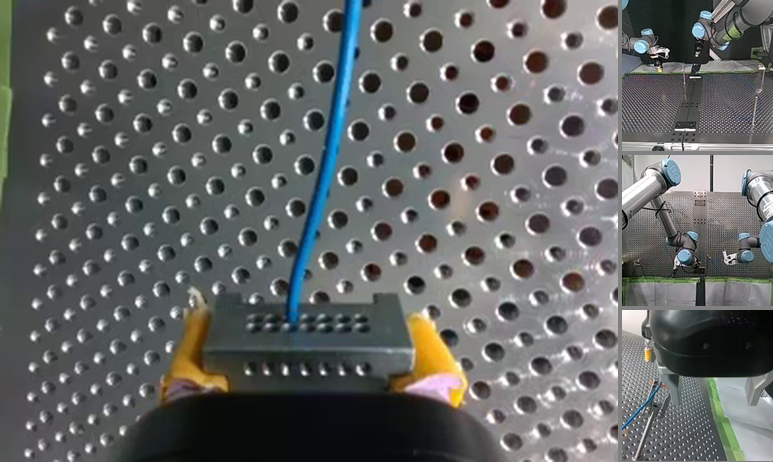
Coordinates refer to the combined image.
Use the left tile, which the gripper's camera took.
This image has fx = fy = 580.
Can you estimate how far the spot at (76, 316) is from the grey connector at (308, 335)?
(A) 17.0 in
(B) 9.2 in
B
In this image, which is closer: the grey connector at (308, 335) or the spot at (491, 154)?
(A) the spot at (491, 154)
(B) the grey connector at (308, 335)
B
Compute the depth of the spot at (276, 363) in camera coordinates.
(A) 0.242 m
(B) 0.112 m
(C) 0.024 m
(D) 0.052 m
B
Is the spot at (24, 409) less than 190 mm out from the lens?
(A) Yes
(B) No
B
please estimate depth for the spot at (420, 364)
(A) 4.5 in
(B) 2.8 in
A
